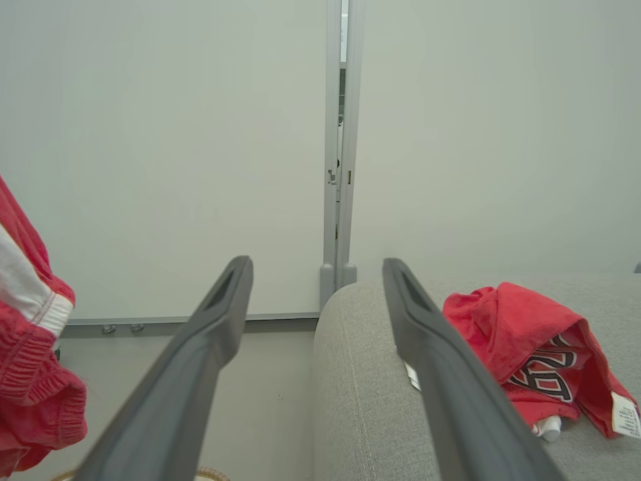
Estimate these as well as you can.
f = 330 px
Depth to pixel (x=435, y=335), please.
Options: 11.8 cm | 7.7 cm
7.7 cm
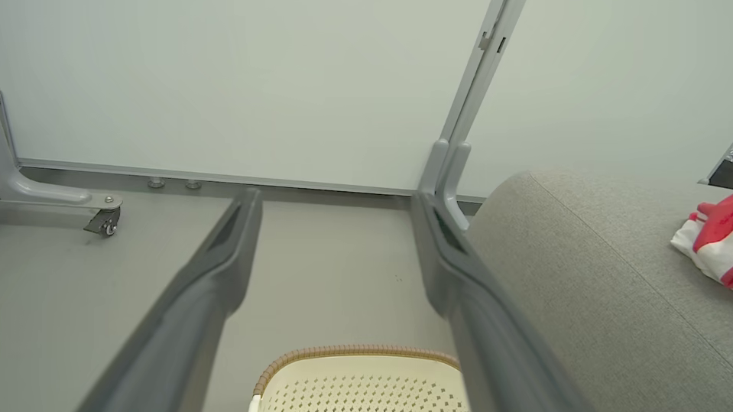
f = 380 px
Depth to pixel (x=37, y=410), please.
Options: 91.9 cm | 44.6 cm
44.6 cm
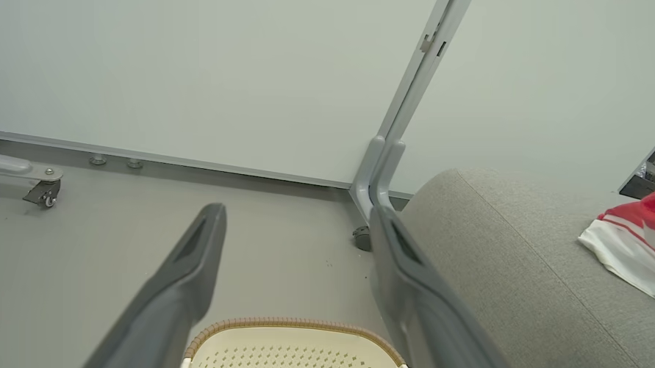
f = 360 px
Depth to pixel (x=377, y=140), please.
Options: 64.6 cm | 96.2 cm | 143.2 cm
96.2 cm
